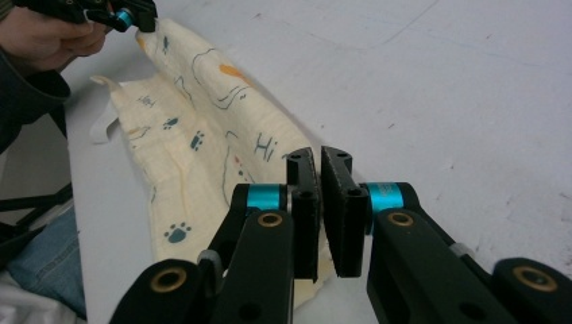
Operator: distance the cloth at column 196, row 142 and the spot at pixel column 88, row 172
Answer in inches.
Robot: 5.1 in
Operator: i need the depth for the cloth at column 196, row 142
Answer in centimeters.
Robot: 23.8 cm
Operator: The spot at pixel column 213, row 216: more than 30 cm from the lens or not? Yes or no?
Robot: No
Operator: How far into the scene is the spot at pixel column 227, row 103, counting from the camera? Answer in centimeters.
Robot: 20.7 cm
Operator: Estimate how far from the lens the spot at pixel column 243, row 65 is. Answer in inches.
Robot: 10.8 in
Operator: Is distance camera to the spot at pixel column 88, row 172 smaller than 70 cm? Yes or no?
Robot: Yes
